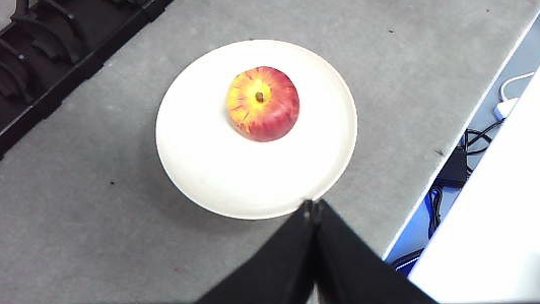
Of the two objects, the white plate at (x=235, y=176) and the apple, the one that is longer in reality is the white plate.
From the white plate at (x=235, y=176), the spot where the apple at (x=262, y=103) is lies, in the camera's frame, 2.7 cm to the right, 7.2 cm up and 0.4 cm back.
